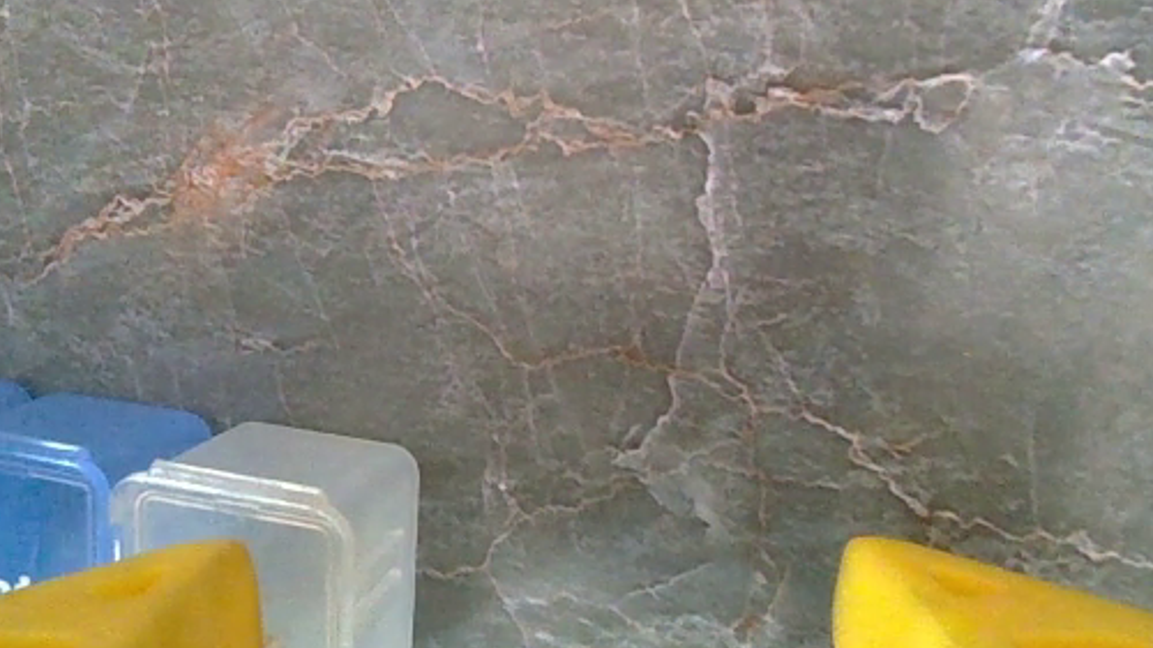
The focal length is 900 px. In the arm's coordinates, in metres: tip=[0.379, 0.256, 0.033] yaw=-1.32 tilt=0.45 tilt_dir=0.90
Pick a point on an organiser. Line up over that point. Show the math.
Organiser: pixel (321, 508)
Spot straight below the gripper: (582, 524)
Gap right in the picture ≈ -0.022 m
Gap up in the picture ≈ 0.008 m
Picture right, in the arm's axes = (cos(yaw), sin(yaw)) = (cos(-1.32), sin(-1.32)) = (0.248, -0.969)
Picture up, in the arm's axes = (-sin(yaw), cos(yaw)) = (0.969, 0.248)
Move = gap right * picture right + gap up * picture up = -0.022 * (0.248, -0.969) + 0.008 * (0.969, 0.248) = (0.002, 0.023) m
New position = tip + move = (0.379, 0.256) + (0.002, 0.023) = (0.381, 0.279) m
Distance to move = sqrt(0.002^2 + 0.023^2) = 0.023 m
Already lined up (within 0.02 m)? 0.023 >= 0.02, so no
